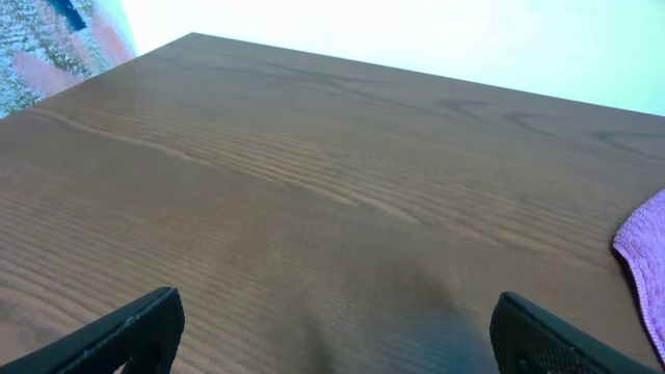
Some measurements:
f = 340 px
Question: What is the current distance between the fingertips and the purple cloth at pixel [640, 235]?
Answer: About 13.8 inches

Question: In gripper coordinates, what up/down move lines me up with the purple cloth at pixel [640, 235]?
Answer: Down by 4.0 inches

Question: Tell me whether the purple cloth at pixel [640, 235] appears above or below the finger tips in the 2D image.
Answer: Above

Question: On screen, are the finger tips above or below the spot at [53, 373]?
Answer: Above

